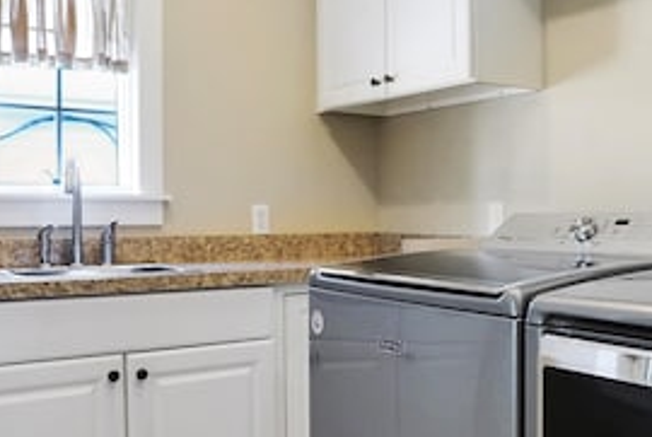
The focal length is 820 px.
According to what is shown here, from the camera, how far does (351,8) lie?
297 cm

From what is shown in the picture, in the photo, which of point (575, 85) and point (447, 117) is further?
point (447, 117)

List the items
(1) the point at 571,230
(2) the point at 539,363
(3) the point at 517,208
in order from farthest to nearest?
(3) the point at 517,208 > (1) the point at 571,230 > (2) the point at 539,363

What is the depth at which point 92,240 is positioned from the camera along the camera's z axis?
2.82m

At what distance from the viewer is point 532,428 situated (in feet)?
4.41

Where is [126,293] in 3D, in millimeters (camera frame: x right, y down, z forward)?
(-522, 199, 2305)

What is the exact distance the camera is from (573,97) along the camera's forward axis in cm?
242

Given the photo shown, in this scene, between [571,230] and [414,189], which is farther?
[414,189]

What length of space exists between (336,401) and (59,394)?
819mm

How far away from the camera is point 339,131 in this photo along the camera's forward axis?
3293 mm

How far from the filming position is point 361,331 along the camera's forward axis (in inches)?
68.1

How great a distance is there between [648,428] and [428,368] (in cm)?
47

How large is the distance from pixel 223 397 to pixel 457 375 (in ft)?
3.69

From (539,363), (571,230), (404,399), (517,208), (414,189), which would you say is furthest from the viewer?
(414,189)

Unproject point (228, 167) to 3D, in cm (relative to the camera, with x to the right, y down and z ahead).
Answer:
(-34, -19, 307)

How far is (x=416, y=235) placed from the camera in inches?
123

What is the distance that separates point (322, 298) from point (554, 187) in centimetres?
100

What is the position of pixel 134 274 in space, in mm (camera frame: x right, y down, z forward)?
(-531, 156, 2430)

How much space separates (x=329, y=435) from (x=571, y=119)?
4.01 feet

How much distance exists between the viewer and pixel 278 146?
3.16 m

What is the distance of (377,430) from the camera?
1678 millimetres

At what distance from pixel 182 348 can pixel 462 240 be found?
104 cm

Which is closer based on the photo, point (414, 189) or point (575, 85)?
point (575, 85)
